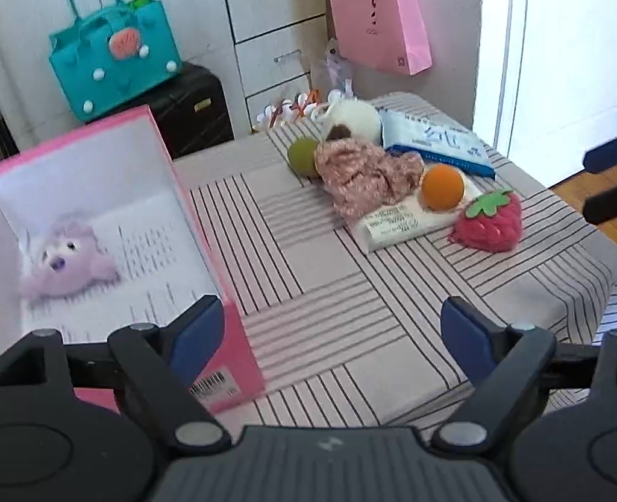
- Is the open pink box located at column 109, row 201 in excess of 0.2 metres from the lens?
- Yes
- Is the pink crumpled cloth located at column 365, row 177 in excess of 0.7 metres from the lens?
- No
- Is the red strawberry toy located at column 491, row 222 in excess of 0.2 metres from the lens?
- Yes
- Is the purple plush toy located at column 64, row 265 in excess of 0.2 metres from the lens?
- Yes
